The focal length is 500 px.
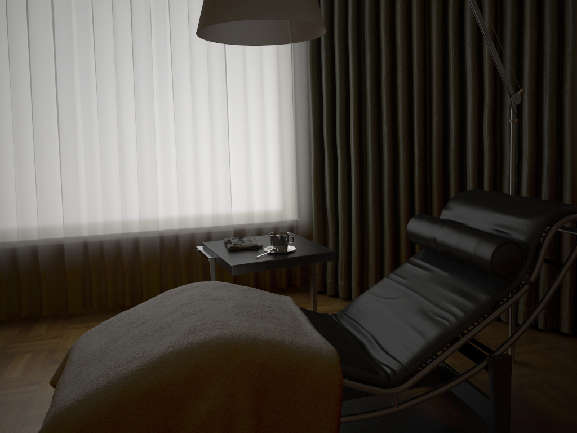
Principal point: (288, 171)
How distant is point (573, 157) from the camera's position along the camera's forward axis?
2457 millimetres

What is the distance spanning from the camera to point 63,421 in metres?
1.26

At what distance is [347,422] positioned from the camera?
58.0 inches

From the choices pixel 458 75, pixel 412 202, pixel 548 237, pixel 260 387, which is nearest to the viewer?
pixel 260 387

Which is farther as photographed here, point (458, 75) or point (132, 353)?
point (458, 75)

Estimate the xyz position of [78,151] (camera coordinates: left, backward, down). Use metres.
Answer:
(1.25, -2.96, -0.12)

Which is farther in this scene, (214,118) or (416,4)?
(214,118)

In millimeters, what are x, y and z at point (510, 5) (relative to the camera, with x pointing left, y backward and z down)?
(-1145, -2563, -853)

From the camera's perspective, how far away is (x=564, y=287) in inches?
98.7

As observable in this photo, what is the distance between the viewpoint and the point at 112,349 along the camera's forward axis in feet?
4.95

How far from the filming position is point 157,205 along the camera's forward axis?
10.1 ft

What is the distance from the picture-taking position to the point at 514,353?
225 centimetres

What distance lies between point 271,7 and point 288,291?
2260 millimetres

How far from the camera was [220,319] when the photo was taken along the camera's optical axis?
1.49 metres

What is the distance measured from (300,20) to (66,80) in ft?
6.14

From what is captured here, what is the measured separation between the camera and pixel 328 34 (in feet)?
10.1

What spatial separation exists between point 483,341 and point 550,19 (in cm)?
164

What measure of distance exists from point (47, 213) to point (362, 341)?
80.9 inches

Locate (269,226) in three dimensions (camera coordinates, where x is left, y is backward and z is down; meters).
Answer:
(0.12, -3.25, 0.36)

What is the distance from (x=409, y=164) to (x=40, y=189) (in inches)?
84.7

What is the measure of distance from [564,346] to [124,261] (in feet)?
7.96

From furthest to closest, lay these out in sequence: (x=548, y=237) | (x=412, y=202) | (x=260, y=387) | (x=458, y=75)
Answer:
(x=412, y=202) > (x=458, y=75) > (x=548, y=237) > (x=260, y=387)
